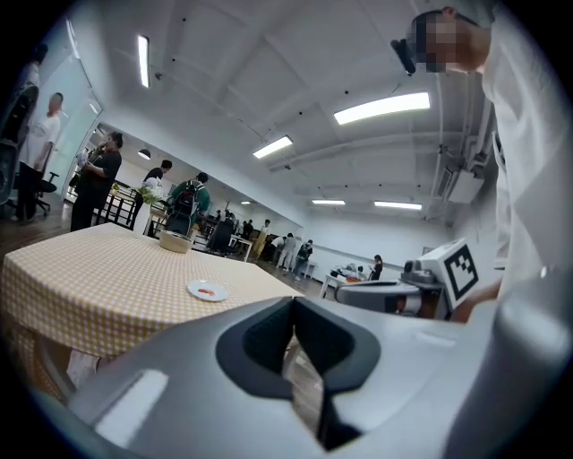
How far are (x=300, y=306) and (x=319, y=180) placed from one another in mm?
4550

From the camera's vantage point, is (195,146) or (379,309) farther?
(195,146)

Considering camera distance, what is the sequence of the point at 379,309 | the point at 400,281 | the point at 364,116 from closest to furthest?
1. the point at 379,309
2. the point at 400,281
3. the point at 364,116

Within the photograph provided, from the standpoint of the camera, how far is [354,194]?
4.118m

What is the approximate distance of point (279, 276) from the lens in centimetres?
398.5

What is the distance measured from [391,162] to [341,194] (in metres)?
2.101

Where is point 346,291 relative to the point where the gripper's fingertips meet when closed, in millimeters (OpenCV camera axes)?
(65, 27, 46)

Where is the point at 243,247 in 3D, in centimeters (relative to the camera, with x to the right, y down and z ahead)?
(-181.1, 76.6, 529.5)

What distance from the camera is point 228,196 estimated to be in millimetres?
6017

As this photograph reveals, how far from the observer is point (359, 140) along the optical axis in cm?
229.6

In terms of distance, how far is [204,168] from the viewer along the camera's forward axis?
311.4cm

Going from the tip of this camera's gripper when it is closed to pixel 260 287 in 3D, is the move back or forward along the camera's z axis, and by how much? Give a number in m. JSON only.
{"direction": "forward", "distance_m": 0.609}

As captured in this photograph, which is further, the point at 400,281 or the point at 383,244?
the point at 383,244

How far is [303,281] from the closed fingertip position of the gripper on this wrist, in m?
4.500

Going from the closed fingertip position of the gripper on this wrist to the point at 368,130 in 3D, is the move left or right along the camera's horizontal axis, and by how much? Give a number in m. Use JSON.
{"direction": "right", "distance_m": 1.569}

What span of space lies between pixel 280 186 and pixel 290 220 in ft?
4.898

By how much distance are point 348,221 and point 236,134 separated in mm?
4830

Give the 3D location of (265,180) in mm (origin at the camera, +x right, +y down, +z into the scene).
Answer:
(-808, -1684, 4516)

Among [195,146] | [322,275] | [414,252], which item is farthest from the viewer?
[322,275]

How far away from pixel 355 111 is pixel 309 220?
16.146 ft

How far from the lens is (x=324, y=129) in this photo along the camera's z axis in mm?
2500

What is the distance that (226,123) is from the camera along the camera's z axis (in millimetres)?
2963

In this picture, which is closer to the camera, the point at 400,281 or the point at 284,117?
the point at 400,281

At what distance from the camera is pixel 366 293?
14.1cm

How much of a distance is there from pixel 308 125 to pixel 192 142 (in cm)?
294.6

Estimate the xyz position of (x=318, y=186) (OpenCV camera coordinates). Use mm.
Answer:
(1032, -1501, 4540)

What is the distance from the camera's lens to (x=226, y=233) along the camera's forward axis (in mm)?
3272
